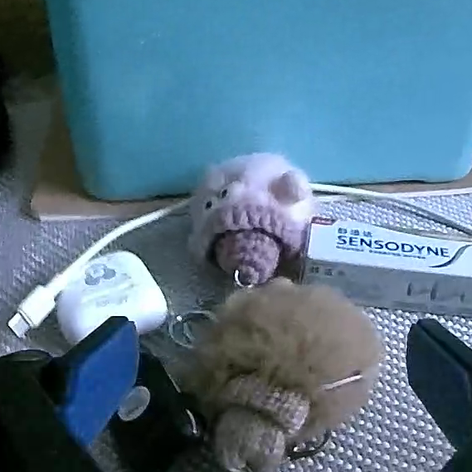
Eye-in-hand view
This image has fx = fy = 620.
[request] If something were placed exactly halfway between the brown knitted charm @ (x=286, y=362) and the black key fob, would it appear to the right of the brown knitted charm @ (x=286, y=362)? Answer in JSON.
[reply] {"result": "no"}
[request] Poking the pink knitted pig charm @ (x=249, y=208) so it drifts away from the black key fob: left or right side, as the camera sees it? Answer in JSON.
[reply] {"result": "left"}
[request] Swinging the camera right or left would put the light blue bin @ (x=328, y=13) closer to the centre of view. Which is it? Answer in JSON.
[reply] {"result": "right"}
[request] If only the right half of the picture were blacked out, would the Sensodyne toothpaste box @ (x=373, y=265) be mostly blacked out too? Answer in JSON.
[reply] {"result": "yes"}
